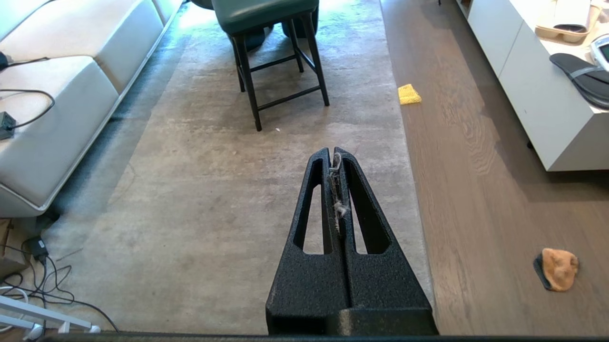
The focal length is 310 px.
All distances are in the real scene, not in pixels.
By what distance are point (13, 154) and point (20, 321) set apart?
0.637 meters

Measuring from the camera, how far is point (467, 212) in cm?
123.4

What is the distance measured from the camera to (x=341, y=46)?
2.066 m

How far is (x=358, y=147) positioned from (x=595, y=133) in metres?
0.858

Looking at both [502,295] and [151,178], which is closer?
[502,295]

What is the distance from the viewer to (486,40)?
1646mm

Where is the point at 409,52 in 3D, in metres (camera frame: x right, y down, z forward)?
(0.669, -0.787, 1.936)

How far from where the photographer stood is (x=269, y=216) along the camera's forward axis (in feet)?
4.387

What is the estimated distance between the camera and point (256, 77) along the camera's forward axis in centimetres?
194.8

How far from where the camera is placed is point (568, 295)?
3.301 feet

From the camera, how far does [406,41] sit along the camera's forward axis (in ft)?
6.635

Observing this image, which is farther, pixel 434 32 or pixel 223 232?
pixel 434 32

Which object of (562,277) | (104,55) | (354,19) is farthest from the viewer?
(354,19)

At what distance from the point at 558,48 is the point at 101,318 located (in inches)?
79.09

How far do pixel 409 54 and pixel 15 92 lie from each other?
82.57 inches

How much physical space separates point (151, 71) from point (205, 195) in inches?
50.62

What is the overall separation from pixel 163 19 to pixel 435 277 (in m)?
2.377

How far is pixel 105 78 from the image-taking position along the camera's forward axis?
166.5 cm

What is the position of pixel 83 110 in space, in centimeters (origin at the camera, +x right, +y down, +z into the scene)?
(-110.4, -33.4, 152.7)

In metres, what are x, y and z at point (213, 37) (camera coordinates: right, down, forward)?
(-0.704, -1.078, 2.363)

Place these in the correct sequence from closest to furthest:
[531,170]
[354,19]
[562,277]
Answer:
1. [562,277]
2. [531,170]
3. [354,19]

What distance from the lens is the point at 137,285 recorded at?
122.3cm

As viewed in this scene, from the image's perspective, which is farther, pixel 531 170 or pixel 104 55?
pixel 104 55
